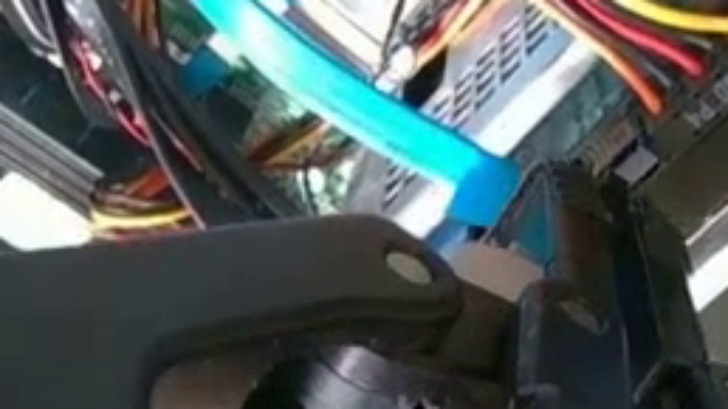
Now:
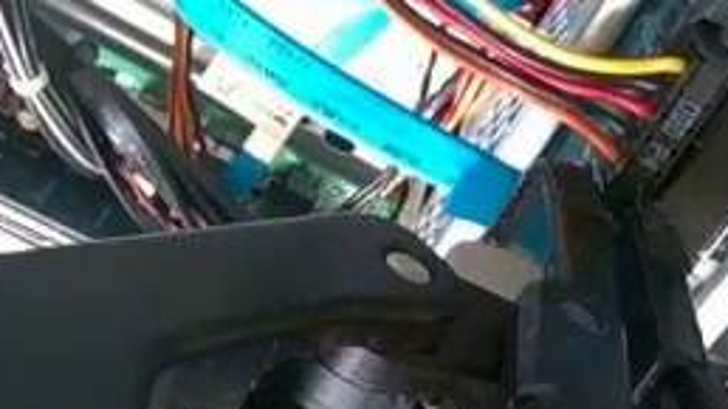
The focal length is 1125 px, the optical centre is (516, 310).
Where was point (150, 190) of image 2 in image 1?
[100, 68]
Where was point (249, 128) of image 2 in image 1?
[211, 31]
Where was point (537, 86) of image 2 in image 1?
[594, 18]
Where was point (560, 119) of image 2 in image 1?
[610, 56]
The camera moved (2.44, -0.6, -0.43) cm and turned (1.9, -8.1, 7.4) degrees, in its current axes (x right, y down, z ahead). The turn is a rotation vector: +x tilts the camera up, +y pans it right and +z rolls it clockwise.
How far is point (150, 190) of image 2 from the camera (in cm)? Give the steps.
Match in image 1: (100, 68)
Lens distortion: small
Without the rotation = (100, 68) rotated by (-1.9, 8.1, -7.4) degrees = (251, 159)
Disparity in x = 251 − 150 = 101 px
Pixels from centre = 251 − 516 = -265 px
Depth = (focal length × move right − pixels from centre × move ahead) ÷ disparity = (1125 × 2.44 − (-265) × (-0.43)) ÷ 101 = (2745 − 113.95) ÷ 101 = 2631.05 ÷ 101 = 26.1 cm
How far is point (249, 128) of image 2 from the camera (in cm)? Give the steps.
Match in image 1: (211, 31)
Lens distortion: small
Without the rotation = (211, 31) rotated by (-1.9, 8.1, -7.4) degrees = (348, 108)
Disparity in x = 348 − 249 = 99 px
Pixels from centre = 348 − 516 = -168 px
Depth = (focal length × move right − pixels from centre × move ahead) ÷ disparity = (1125 × 2.44 − (-168) × (-0.43)) ÷ 99 = (2745 − 72.24) ÷ 99 = 2672.76 ÷ 99 = 27.0 cm
